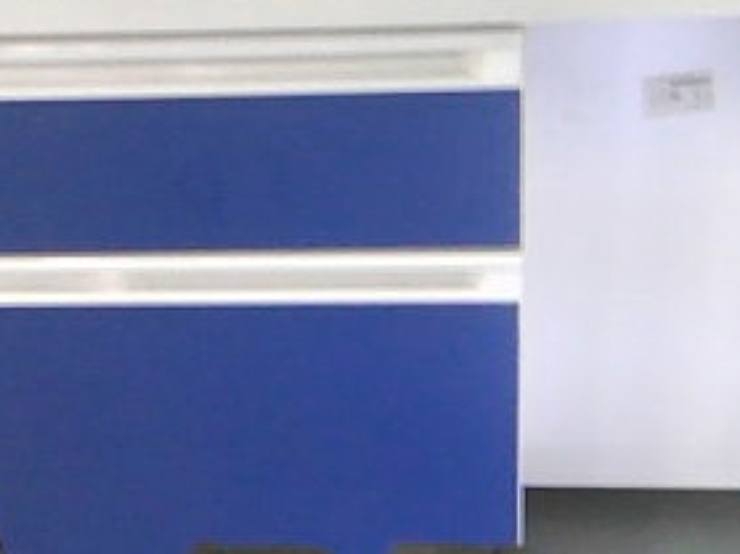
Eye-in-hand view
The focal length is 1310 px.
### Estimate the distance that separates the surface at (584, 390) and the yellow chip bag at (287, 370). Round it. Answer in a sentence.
I don't see a yellow chip bag.

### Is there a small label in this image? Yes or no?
Yes.

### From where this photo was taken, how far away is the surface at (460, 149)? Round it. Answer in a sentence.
The camera is separated from the surface at (460, 149) by 75 centimeters.

